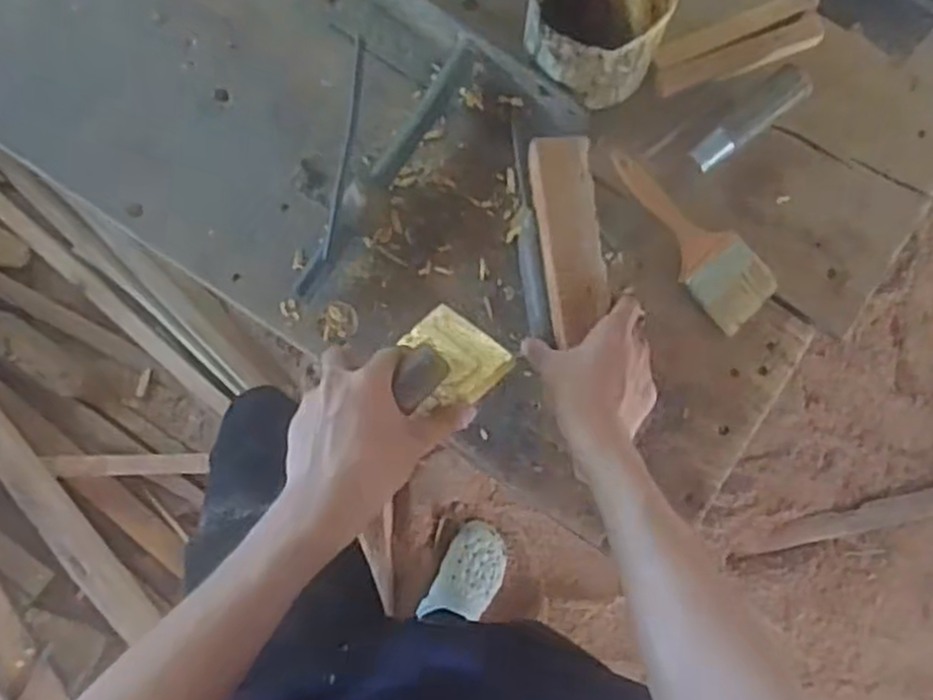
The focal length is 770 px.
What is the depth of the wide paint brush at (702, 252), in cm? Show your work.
Opposite edges: (612, 152), (757, 313)
Physical span across the view ~ 19.7 cm
Span in the image = sqrt((757 - 612)**2 + (313 - 152)**2) = 217 px
Depth = focal length * physical span / span in the image = 770 * 19.7 / 217 = 69.9 cm
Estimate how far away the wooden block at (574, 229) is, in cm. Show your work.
Opposite edges: (552, 137), (581, 340)
Physical span across the view ~ 17.1 cm
Span in the image = sqrt((581 - 552)**2 + (340 - 137)**2) = 205 px
Depth = focal length * physical span / span in the image = 770 * 17.1 / 205 = 64.2 cm
